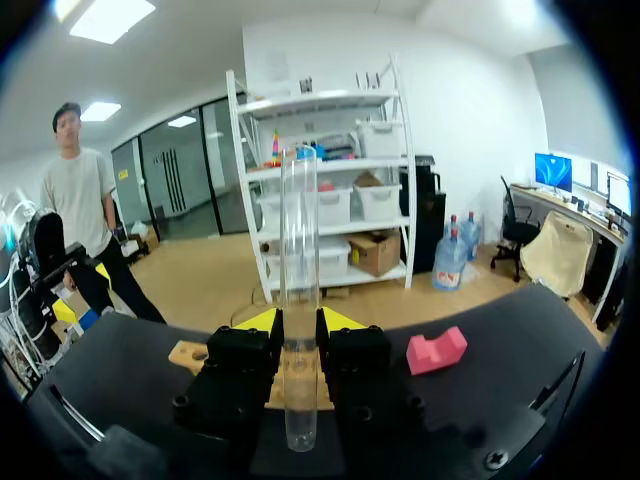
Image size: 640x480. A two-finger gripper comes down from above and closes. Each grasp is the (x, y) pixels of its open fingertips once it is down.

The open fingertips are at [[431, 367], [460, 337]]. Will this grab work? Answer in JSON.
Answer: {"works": false, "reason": "finger_hits_object"}

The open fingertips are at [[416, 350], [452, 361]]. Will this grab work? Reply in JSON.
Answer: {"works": false, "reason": "too_narrow"}

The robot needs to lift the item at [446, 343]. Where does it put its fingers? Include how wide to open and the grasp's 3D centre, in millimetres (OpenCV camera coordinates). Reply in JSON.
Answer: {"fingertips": [[425, 338], [446, 375]], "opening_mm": 80, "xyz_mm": [187, 178, 224]}

